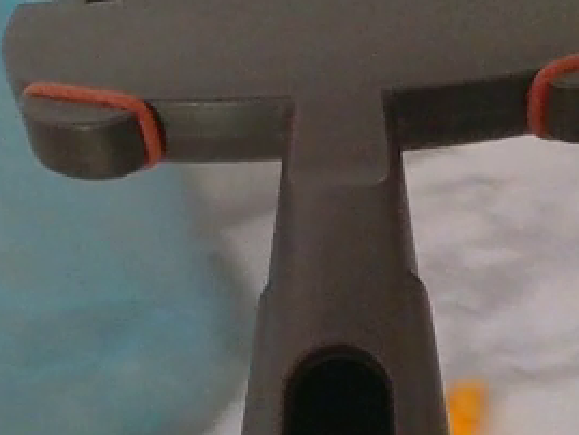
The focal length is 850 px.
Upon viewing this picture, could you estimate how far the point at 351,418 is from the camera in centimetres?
9.5

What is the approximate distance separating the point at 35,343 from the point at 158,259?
7.8 centimetres

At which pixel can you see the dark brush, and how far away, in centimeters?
(341, 48), 16.3 centimeters

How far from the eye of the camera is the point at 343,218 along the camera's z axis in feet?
0.391

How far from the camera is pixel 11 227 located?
41.3 cm

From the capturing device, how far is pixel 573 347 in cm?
45.9

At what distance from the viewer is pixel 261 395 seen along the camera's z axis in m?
0.096

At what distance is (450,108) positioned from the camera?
0.151m

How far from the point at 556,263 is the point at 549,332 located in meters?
0.059

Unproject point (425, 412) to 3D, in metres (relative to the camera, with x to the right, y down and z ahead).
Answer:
(0.015, 0.021, 0.091)

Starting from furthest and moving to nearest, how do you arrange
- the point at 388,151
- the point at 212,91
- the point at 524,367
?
the point at 524,367, the point at 212,91, the point at 388,151

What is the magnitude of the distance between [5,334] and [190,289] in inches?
4.21

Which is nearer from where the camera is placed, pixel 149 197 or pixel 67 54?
pixel 67 54

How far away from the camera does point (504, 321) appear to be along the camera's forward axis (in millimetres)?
496

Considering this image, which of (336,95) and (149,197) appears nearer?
(336,95)

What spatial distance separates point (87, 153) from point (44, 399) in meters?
0.347

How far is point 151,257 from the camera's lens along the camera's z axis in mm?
473

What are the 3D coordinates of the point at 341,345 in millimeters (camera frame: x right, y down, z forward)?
(6, 15, 97)
